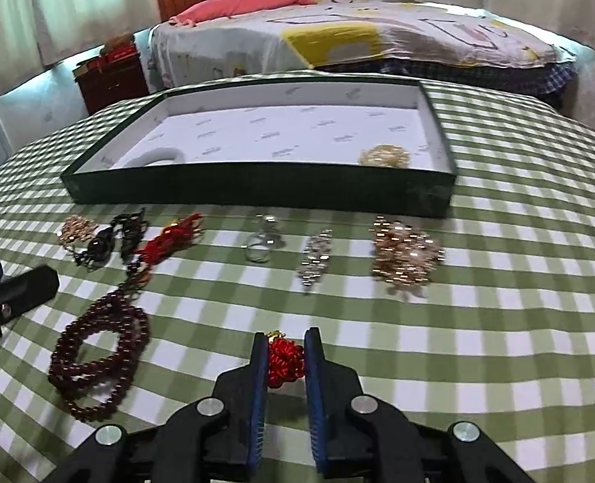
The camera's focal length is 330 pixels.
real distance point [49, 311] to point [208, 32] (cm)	100.3
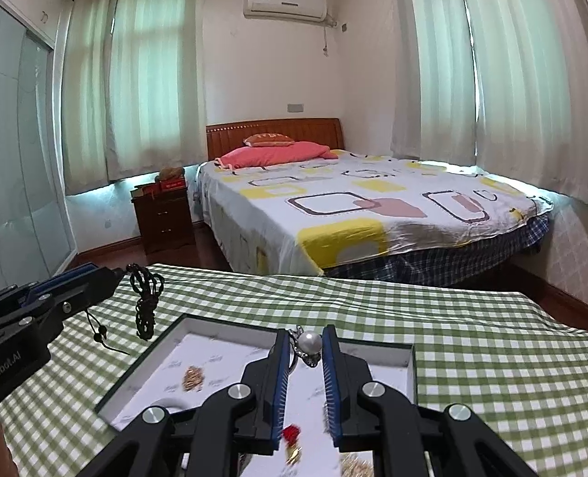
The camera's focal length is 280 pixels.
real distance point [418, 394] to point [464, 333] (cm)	13.4
